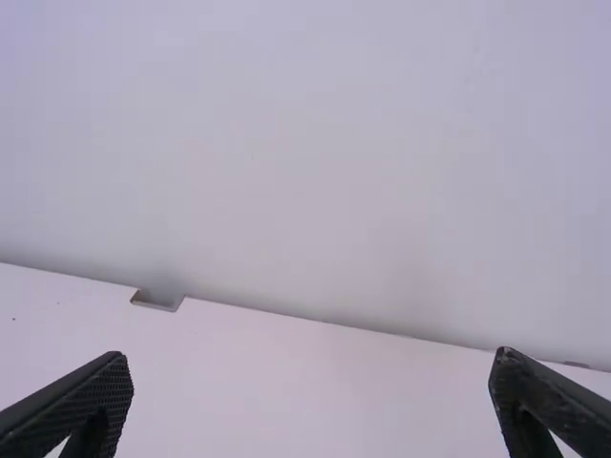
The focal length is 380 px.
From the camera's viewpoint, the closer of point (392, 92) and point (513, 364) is point (513, 364).
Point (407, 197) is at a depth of 42.5cm.
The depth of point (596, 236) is 41.9cm.
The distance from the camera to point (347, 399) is 41.1cm.
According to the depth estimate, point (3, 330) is 43.1cm from the camera.
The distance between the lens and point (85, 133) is 43.9cm.
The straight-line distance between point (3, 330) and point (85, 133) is 24.9cm.
